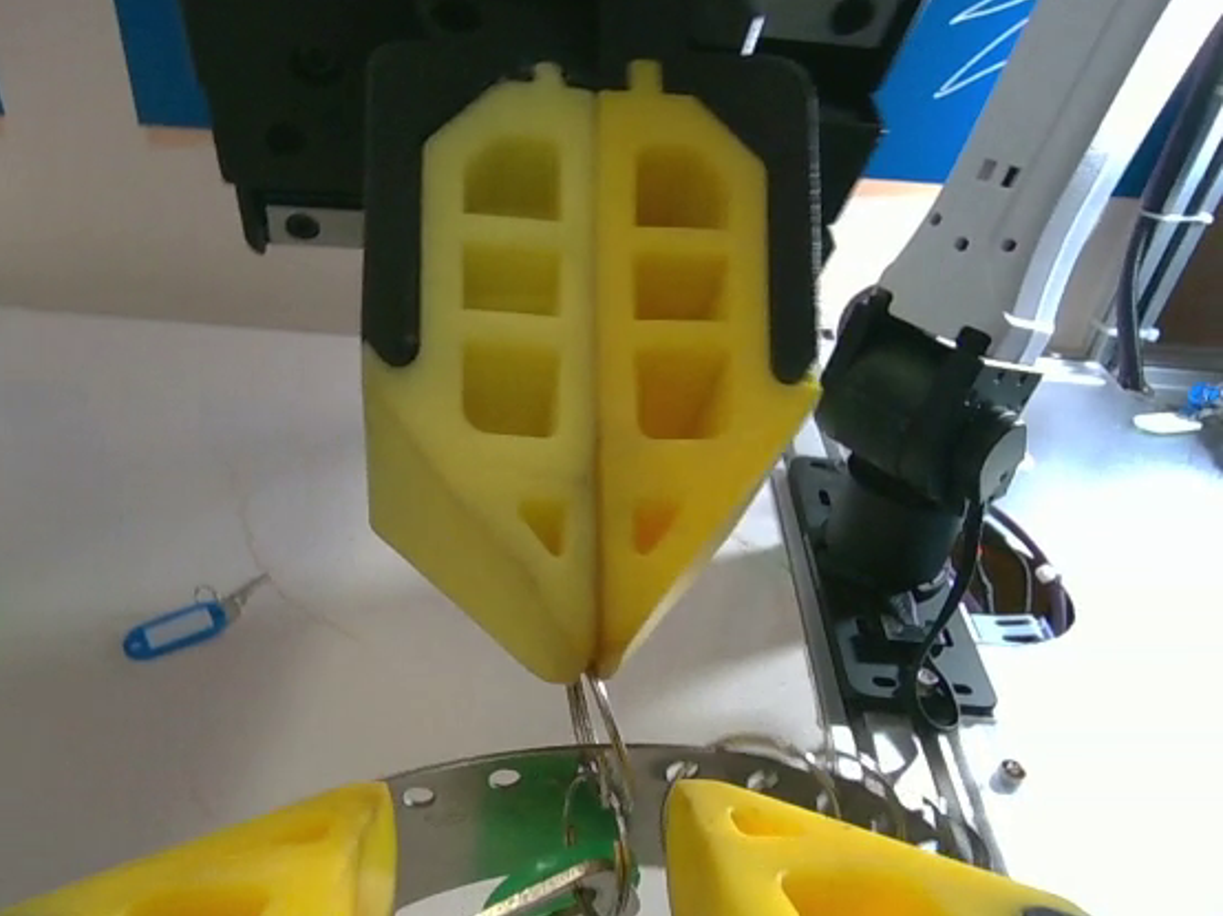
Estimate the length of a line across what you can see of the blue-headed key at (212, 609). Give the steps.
Real size ~ 7.6 cm
Opposite edges: (131, 658), (267, 576)
Size in the image = sqrt((267 - 131)**2 + (658 - 576)**2) = 159 px
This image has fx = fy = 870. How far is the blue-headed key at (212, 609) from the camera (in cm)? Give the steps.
Depth = focal length * real size / size in the image = 870 * 7.6 / 159 = 41.6 cm
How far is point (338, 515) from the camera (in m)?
0.497
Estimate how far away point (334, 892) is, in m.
0.070
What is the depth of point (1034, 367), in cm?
37.1
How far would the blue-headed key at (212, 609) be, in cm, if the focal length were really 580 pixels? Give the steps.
Depth = focal length * real size / size in the image = 580 * 7.6 / 159 = 27.7 cm
